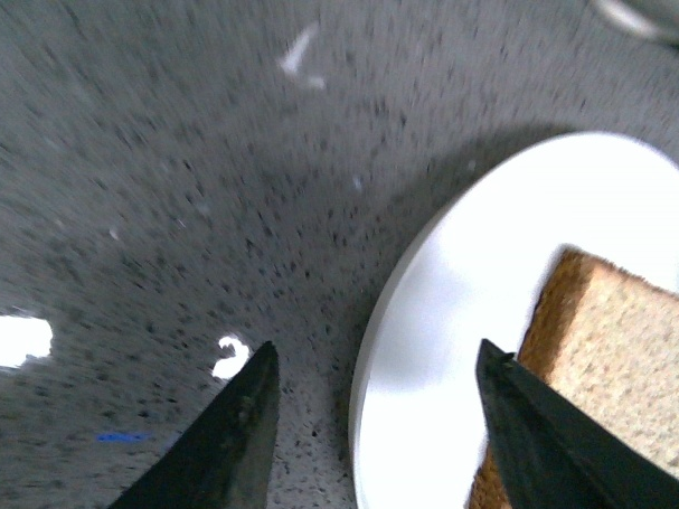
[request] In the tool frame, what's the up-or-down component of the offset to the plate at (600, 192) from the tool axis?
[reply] up: 8 millimetres
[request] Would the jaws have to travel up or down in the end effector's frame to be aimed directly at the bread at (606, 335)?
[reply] down
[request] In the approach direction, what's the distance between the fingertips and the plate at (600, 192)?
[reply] 87 millimetres
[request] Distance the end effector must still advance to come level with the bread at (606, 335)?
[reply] 44 millimetres
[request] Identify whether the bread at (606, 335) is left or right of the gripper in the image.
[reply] right
